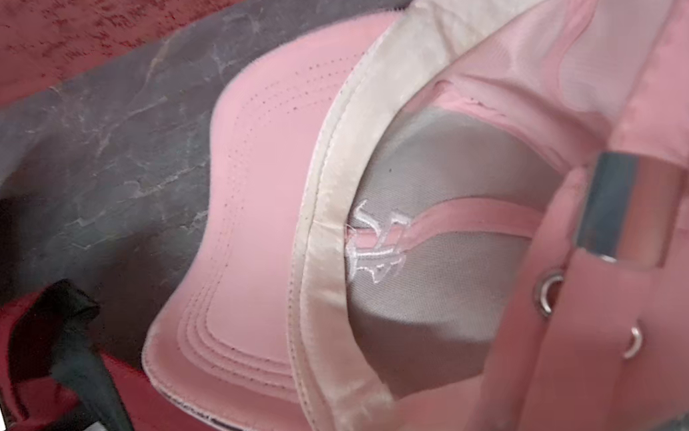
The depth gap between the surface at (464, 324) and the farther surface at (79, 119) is 9 in.
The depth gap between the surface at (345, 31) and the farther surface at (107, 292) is 4 in.
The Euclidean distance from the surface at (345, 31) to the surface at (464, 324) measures 5 in.
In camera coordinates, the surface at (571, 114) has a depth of 7 in.
